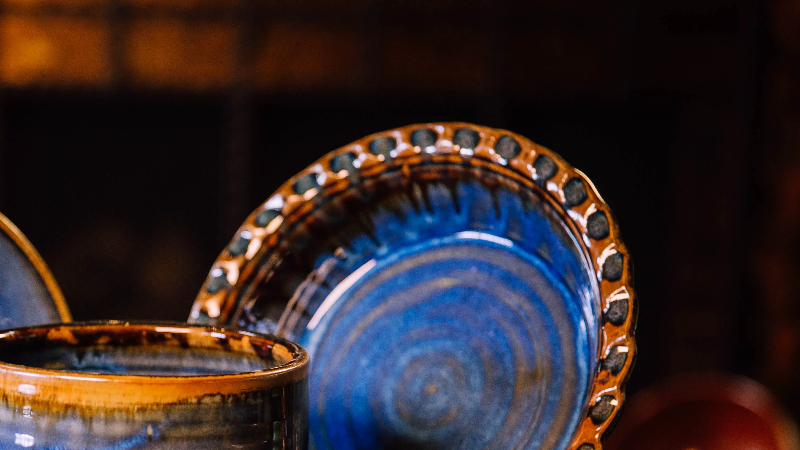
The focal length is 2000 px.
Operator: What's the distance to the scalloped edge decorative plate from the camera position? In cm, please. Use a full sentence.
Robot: The camera depth at the scalloped edge decorative plate is 87.0 centimetres.
